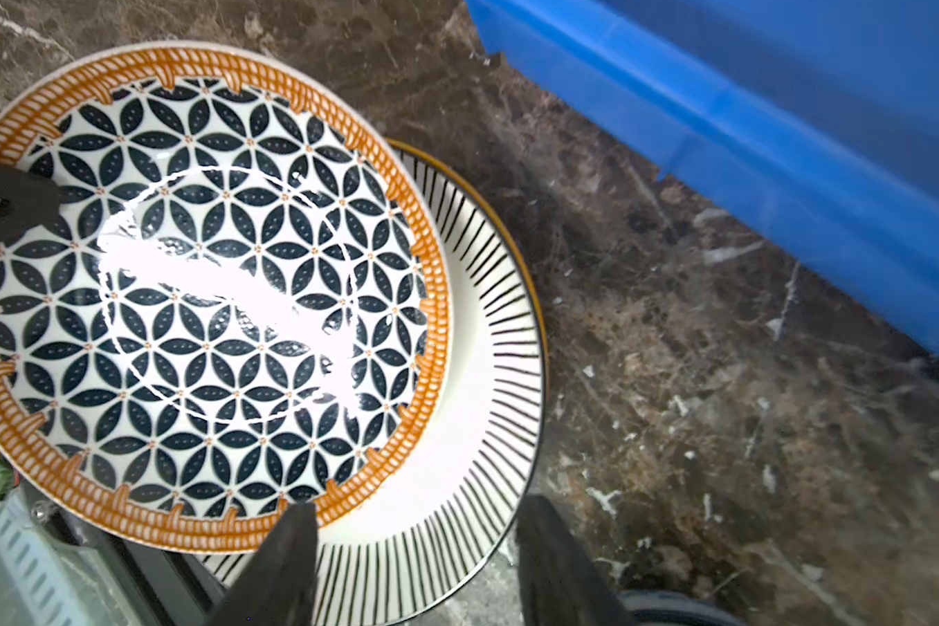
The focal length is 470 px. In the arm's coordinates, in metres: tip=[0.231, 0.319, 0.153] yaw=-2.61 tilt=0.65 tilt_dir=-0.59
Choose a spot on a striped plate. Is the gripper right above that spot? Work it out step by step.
Striped plate: at (479, 458)
Going straight down, the gripper lands at: (493, 413)
Offset right in the picture ≈ -0.007 m
Offset up in the picture ≈ -0.019 m
Picture right, in the arm's axes = (cos(yaw), sin(yaw)) = (cos(-2.61), sin(-2.61)) = (-0.862, -0.507)
Picture up, in the arm's axes = (-sin(yaw), cos(yaw)) = (0.507, -0.862)
Move = offset right · picture right + offset up · picture up = -0.007 · (-0.862, -0.507) + (-0.019) · (0.507, -0.862) = (-0.004, 0.020) m
New position = tip + move = (0.231, 0.319) + (-0.004, 0.020) = (0.227, 0.339) m
Length of the move = √((-0.004)² + 0.020²) = 0.02040 m
Lined up (within 0.02 m)? 0.02040 ≥ 0.02, so no
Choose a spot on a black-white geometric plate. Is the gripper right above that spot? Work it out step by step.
Black-white geometric plate: at (215, 292)
Going straight down, the gripper lands at: (493, 413)
Offset right in the picture ≈ -0.119 m
Offset up in the picture ≈ 0.048 m
Picture right, in the arm's axes = (cos(yaw), sin(yaw)) = (cos(-2.61), sin(-2.61)) = (-0.862, -0.507)
Picture up, in the arm's axes = (-sin(yaw), cos(yaw)) = (0.507, -0.862)
Move = offset right · picture right + offset up · picture up = -0.119 · (-0.862, -0.507) + 0.048 · (0.507, -0.862) = (0.127, 0.019) m
New position = tip + move = (0.231, 0.319) + (0.127, 0.019) = (0.358, 0.338) m
Length of the move = √(0.127² + 0.019²) = 0.128 m
Lined up (within 0.02 m)? 0.128 ≥ 0.02, so no
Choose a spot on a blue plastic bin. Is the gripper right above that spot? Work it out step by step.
Blue plastic bin: at (796, 62)
Going straight down, the gripper lands at: (493, 413)
Offset right in the picture ≈ 0.128 m
Offset up in the picture ≈ 0.138 m
Picture right, in the arm's axes = (cos(yaw), sin(yaw)) = (cos(-2.61), sin(-2.61)) = (-0.862, -0.507)
Picture up, in the arm's axes = (-sin(yaw), cos(yaw)) = (0.507, -0.862)
Move = offset right · picture right + offset up · picture up = 0.128 · (-0.862, -0.507) + 0.138 · (0.507, -0.862) = (-0.040, -0.184) m
New position = tip + move = (0.231, 0.319) + (-0.040, -0.184) = (0.191, 0.135) m
Length of the move = √((-0.040)² + (-0.184)²) = 0.188 m
Lined up (within 0.02 m)? 0.188 ≥ 0.02, so no
